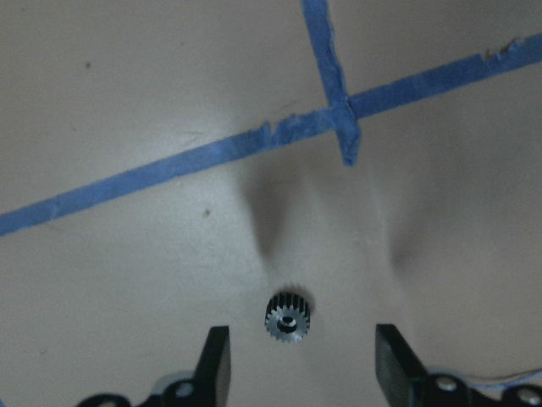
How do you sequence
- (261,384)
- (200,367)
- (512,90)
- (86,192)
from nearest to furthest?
(200,367)
(512,90)
(86,192)
(261,384)

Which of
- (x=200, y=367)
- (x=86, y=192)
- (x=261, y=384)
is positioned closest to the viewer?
(x=200, y=367)

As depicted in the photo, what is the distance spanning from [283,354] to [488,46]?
16.8 cm

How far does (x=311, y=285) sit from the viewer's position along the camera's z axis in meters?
0.19

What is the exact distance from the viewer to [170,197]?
17.9 cm

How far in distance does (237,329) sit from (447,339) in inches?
4.15

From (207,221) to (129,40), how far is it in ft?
0.27

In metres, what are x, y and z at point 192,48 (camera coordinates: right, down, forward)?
(-0.032, -0.061, 0.156)

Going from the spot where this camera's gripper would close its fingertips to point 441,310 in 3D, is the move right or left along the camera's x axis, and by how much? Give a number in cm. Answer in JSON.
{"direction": "right", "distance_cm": 7.0}

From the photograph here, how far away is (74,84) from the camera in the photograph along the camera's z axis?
164 millimetres

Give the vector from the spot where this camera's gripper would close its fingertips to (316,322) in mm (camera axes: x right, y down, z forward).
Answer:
(10, 2, 38)

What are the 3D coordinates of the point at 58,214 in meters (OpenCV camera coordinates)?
(-0.102, 0.005, 0.187)

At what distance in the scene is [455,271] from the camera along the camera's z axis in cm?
18.2

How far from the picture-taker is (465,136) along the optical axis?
0.526ft

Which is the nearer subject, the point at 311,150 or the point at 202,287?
the point at 311,150

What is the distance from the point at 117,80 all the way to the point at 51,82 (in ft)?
0.10

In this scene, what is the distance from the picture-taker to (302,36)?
0.497ft

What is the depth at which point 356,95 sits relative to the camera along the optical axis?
15.8cm

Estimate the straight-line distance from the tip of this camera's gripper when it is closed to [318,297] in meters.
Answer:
0.04

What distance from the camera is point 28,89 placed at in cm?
16.7

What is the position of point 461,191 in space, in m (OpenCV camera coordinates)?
(0.081, -0.005, 0.168)

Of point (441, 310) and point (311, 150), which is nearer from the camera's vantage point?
point (311, 150)

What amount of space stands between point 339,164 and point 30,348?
0.647 ft

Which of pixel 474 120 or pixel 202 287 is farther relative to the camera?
pixel 202 287

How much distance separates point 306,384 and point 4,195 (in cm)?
17.9

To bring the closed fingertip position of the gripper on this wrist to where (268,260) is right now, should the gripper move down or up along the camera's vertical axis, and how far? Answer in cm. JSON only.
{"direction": "up", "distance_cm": 3.0}

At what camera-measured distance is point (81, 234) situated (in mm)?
190
